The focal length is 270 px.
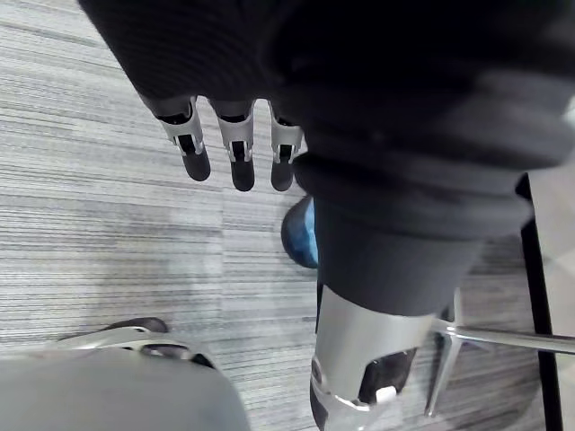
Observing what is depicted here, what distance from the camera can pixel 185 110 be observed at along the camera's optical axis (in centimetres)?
11.0

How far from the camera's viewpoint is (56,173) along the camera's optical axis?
0.504 metres

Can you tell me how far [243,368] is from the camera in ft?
1.903

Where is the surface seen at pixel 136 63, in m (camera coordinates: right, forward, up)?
(-0.041, 0.071, 0.042)

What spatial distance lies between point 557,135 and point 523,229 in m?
1.305

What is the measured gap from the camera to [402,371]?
9.4 cm

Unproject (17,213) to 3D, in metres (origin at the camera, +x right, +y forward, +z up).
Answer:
(-0.485, 0.473, 0.019)

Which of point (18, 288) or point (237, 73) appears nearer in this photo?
point (237, 73)

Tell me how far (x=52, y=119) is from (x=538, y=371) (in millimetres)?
1592

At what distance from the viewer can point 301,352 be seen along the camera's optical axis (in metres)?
0.638

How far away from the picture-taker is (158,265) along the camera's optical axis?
54.7 centimetres

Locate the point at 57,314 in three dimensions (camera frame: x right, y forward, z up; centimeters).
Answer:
(-41.3, 47.2, -15.6)

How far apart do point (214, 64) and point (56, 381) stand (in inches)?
10.17

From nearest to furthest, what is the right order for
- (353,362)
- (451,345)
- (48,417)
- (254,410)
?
(353,362) → (48,417) → (254,410) → (451,345)

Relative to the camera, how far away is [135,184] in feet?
1.818

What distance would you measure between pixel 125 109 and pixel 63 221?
255 mm

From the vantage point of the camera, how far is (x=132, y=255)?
53.1 cm

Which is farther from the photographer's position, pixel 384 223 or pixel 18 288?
pixel 18 288

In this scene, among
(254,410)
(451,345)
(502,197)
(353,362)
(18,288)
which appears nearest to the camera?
(502,197)

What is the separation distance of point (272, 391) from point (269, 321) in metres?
0.144

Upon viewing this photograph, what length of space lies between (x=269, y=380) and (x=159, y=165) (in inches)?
20.40

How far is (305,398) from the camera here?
0.623 meters

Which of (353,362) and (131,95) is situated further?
(131,95)
